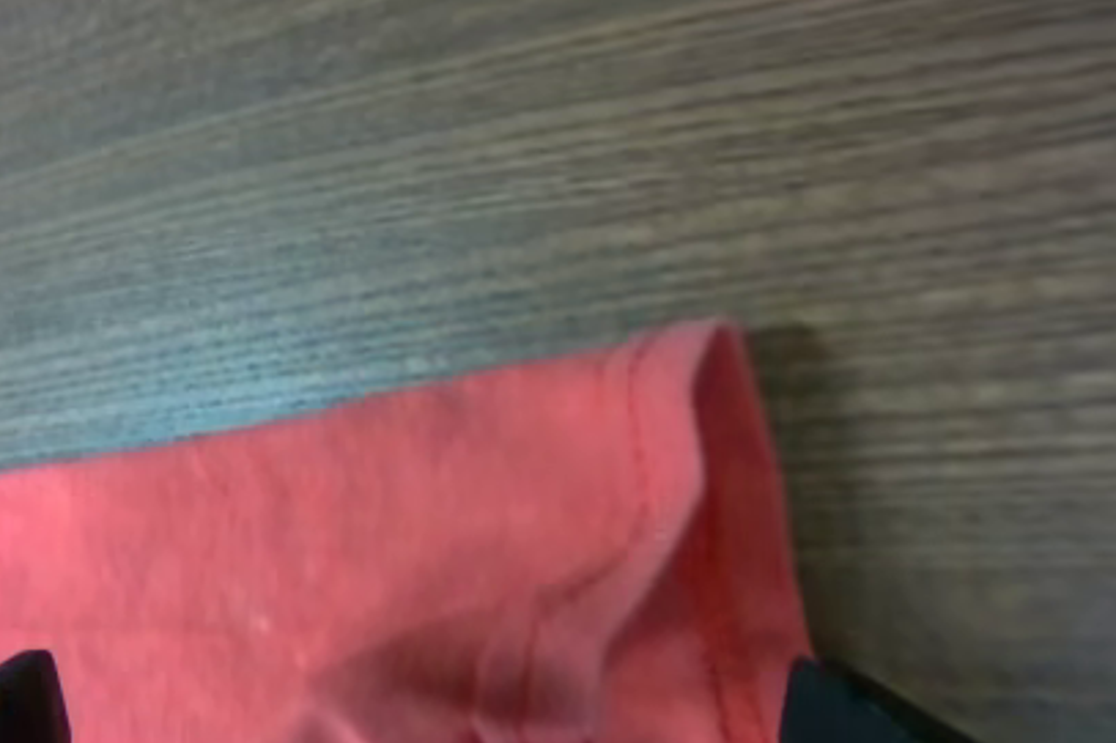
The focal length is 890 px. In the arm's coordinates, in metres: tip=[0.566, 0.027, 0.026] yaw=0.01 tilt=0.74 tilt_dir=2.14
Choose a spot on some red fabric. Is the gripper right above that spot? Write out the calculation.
Red fabric: pixel (407, 610)
Spot straight below the gripper: (543, 663)
Offset right in the image ≈ -0.024 m
Offset up in the image ≈ 0.005 m
Image right, in the arm's axes = (cos(yaw), sin(yaw)) = (cos(0.01), sin(0.01)) = (1.000, 0.010)
Image up, in the arm's axes = (-sin(yaw), cos(yaw)) = (-0.010, 1.000)
Move = offset right * image right + offset up * image up = -0.024 * (1.000, 0.010) + 0.005 * (-0.010, 1.000) = (-0.024, 0.005) m
Target = tip + move = (0.566, 0.027) + (-0.024, 0.005) = (0.542, 0.032) m
Distance to move = sqrt((-0.024)^2 + 0.005^2) = 0.025 m
Lined up (within 0.02 m)? 0.025 >= 0.02, so no
